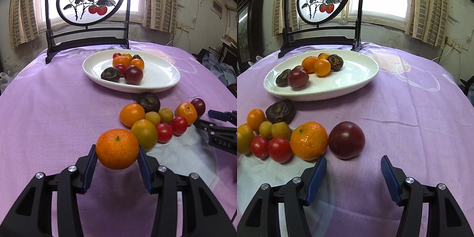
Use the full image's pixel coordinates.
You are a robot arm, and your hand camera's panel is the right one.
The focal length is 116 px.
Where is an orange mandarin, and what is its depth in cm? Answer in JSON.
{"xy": [309, 140], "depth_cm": 10.6}
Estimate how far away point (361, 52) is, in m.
0.367
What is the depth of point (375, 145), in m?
0.141
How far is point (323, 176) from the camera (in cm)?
10.6
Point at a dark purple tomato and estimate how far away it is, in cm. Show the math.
Location: (346, 139)
Endpoints: (334, 126), (359, 154)
Apparent size = √((359 − 334)² + (154 − 126)²) = 38 px
Actual size ≈ 3.8 cm
Depth = focal length × actual size / apparent size = 116 × 3.8 / 38 = 11.6 cm
